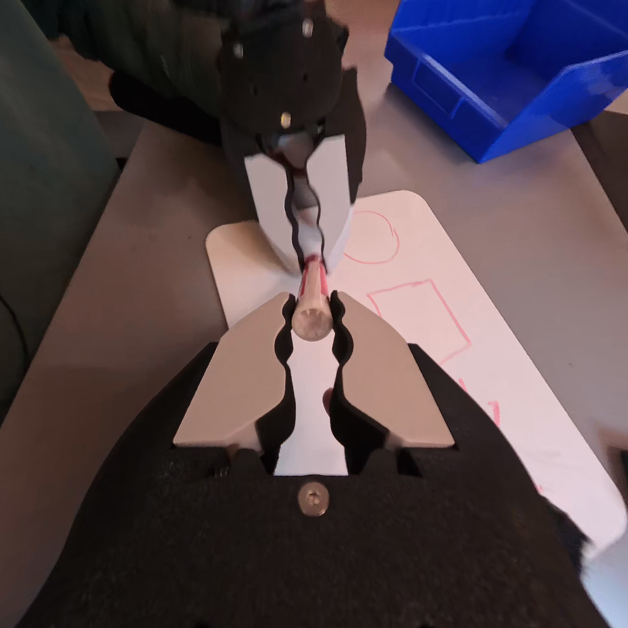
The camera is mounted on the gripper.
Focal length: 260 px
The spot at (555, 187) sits 0.328 m from the camera.
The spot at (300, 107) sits 0.158 m from the camera.
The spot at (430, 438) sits 0.064 m from the camera.
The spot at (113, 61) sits 0.249 m from the camera.
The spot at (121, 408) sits 0.173 m from the camera.
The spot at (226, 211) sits 0.249 m from the camera.
